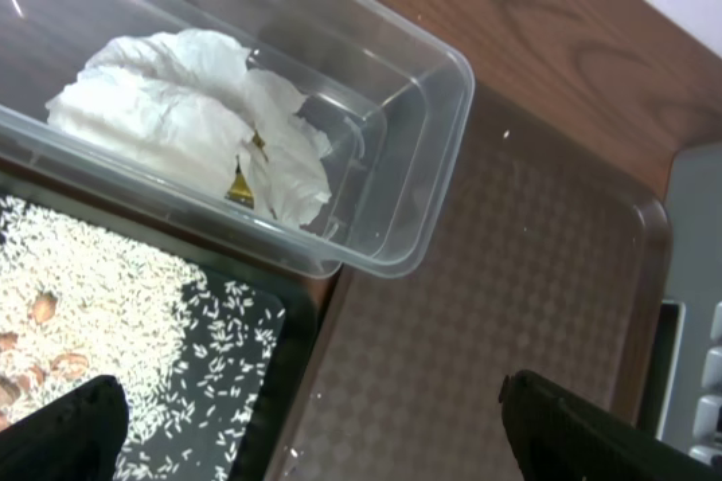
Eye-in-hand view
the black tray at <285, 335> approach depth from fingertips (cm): 17.0
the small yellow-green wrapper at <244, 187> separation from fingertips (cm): 17.0
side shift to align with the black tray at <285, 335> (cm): 1.7 to the left
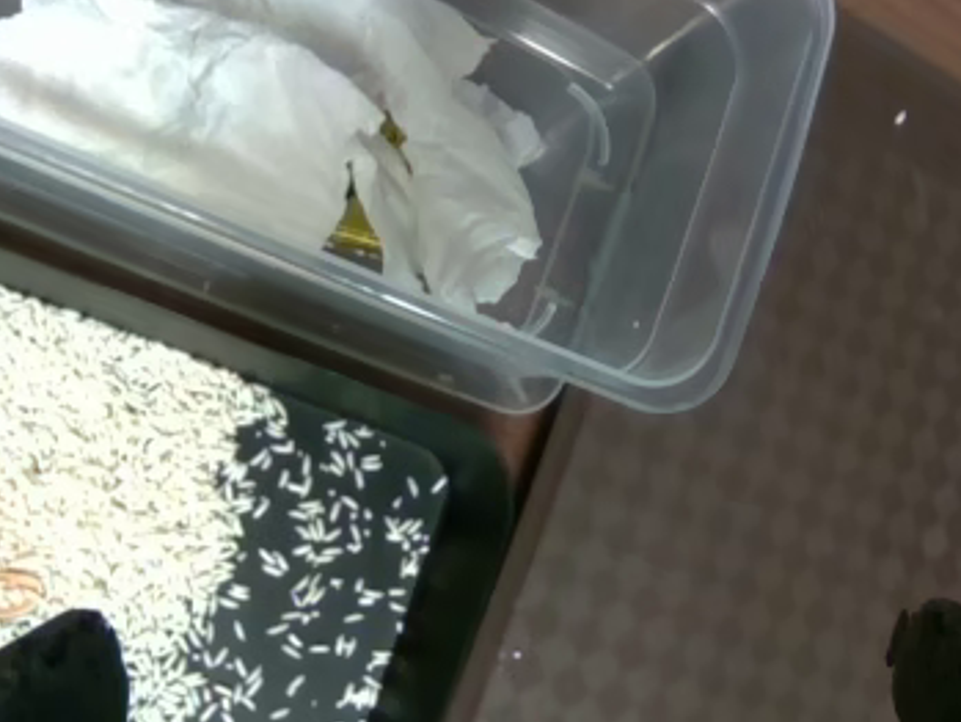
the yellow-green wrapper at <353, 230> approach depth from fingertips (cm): 16.4
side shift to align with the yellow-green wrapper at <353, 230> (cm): 4.1 to the left
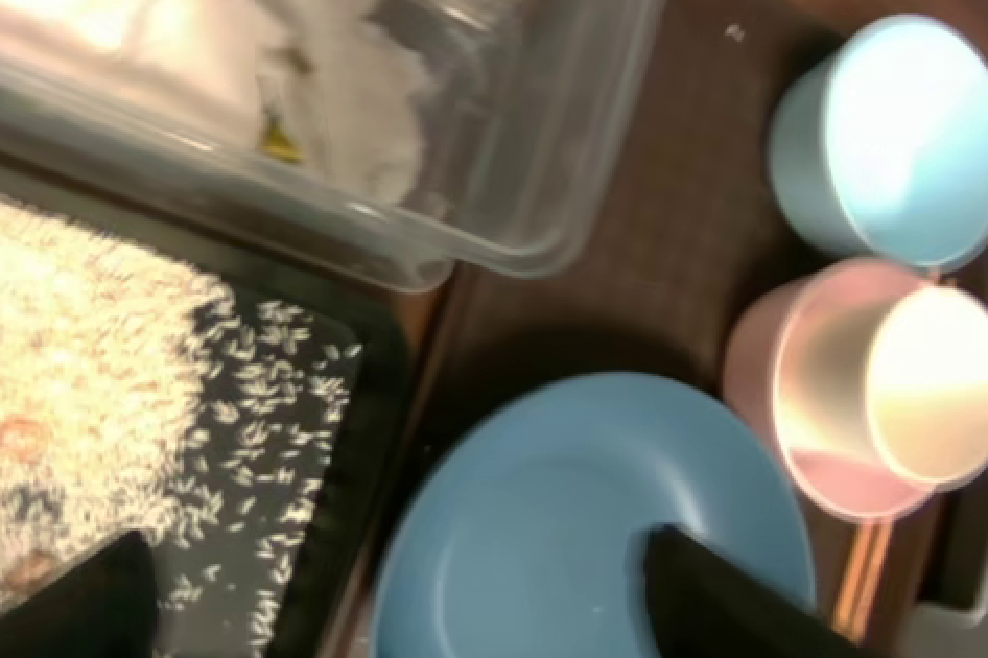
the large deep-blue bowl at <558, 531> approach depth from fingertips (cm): 16.6
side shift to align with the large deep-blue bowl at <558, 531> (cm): 7.6 to the right
